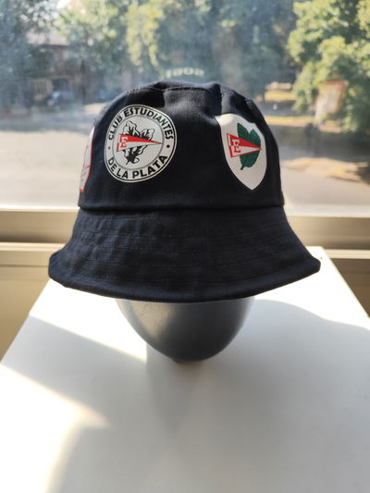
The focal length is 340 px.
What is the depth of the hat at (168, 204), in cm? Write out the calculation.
Opposite edges: (48, 262), (319, 262)
True size: about 25.6 cm
Size in pixels = 319 - 48 = 271 px
Depth = focal length * true size / size in pixels = 340 * 25.6 / 271 = 32.1 cm
